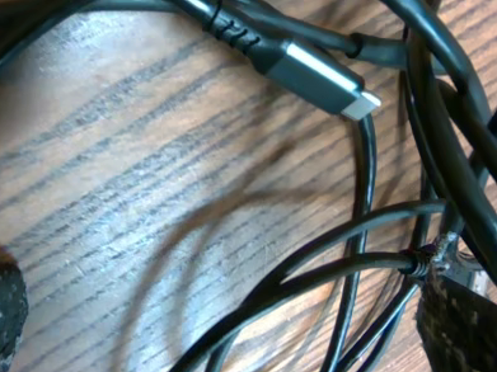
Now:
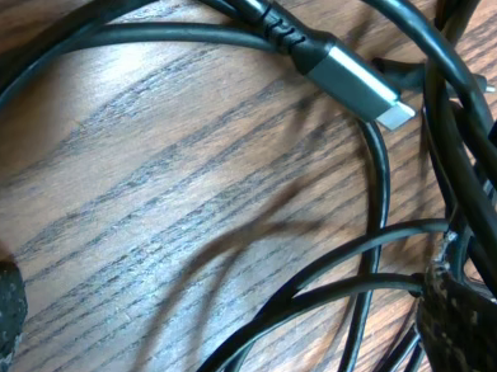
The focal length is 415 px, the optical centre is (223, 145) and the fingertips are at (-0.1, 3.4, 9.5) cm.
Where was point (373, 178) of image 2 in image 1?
[356, 143]
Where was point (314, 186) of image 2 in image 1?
[294, 151]
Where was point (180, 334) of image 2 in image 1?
[161, 313]
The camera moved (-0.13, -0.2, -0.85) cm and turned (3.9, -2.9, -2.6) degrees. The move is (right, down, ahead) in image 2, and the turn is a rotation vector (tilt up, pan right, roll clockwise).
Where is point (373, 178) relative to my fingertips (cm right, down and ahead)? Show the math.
In image 1: (356, 143)
Lens distortion: small
Corrected for the turn = (356, 143) rotated by (-3.9, 2.9, 2.6) degrees = (379, 178)
Disparity in x = 379 - 373 = 6 px, too small to triangulate
Estimated depth ≈ 13.3 cm
Right of the camera = (x - centre x) · depth / focal length = (373 - 223) · 13.3 / 415 = 4.8 cm
Down from the camera = (y - centre y) · depth / focal length = (178 - 145) · 13.3 / 415 = 1.1 cm
Offset = (right, down, depth) - fingertips = (4.8, 1.1, 13.3) - (-0.1, 3.4, 9.5) = (4.9, -2.3, 3.8) cm
Between the fingers? no
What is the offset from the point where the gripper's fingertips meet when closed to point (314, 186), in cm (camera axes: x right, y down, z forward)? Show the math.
In image 1: (294, 151)
Lens distortion: small
Corrected for the turn = (294, 151) rotated by (-3.9, 2.9, 2.6) degrees = (315, 183)
Disparity in y = 183 - 186 = -3 px, too small to triangulate
Estimated depth ≈ 12.4 cm
Right of the camera = (x - centre x) · depth / focal length = (314 - 223) · 12.4 / 415 = 2.7 cm
Down from the camera = (y - centre y) · depth / focal length = (186 - 145) · 12.4 / 415 = 1.2 cm
Offset = (right, down, depth) - fingertips = (2.7, 1.2, 12.4) - (-0.1, 3.4, 9.5) = (2.8, -2.2, 2.9) cm
Between the fingers? no
